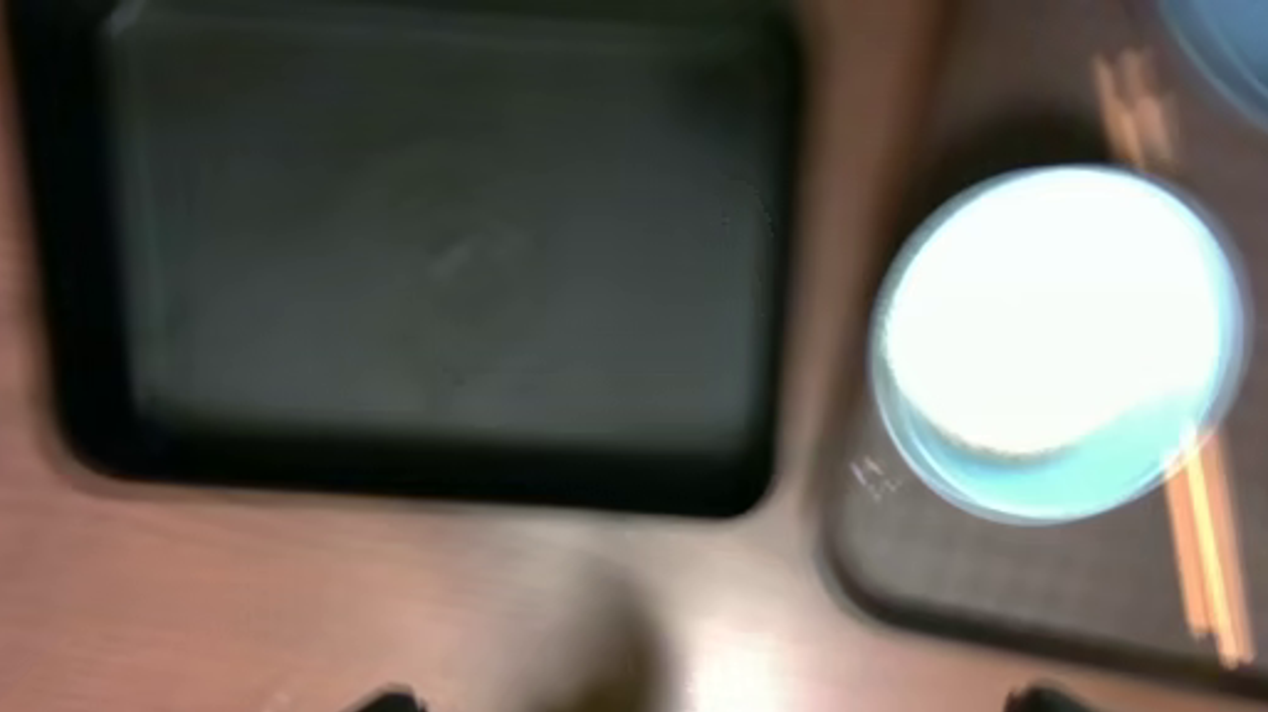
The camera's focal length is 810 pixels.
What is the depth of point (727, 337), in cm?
32.1
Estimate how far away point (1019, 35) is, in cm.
29.6
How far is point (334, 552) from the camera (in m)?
0.345
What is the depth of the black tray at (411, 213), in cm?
30.8
